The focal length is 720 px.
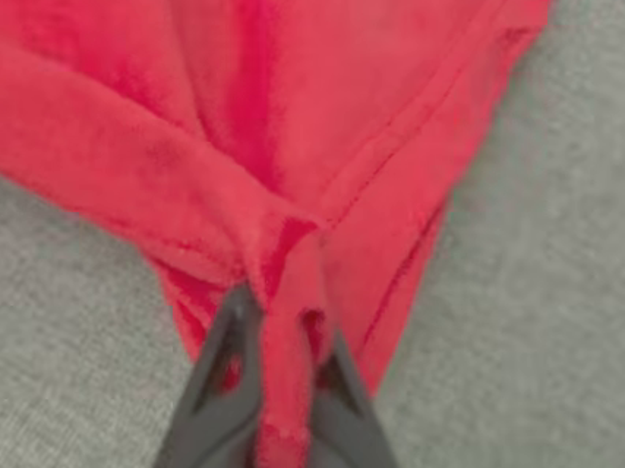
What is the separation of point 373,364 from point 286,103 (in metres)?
0.061

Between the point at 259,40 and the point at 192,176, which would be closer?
the point at 192,176

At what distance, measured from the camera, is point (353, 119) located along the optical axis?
0.533 ft

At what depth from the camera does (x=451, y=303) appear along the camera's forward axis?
6.70 inches

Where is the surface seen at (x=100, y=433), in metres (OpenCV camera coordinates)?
(-0.046, 0.043, 0.150)

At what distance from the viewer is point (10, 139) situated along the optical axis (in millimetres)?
157

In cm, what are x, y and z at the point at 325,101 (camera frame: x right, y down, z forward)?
(0.3, -3.0, 16.3)

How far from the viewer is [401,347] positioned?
164 millimetres

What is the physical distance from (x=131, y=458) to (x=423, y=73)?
10.9 cm

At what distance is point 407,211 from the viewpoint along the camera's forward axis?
155mm

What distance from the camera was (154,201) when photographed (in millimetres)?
153

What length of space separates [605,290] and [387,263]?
0.061m

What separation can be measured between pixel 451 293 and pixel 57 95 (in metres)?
0.100

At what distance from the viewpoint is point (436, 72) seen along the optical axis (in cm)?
17.2

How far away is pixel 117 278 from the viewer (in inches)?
6.39

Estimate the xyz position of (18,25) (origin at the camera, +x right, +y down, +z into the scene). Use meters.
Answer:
(-0.071, -0.050, 0.169)

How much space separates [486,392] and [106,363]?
0.085 metres

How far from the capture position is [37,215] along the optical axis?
0.544ft
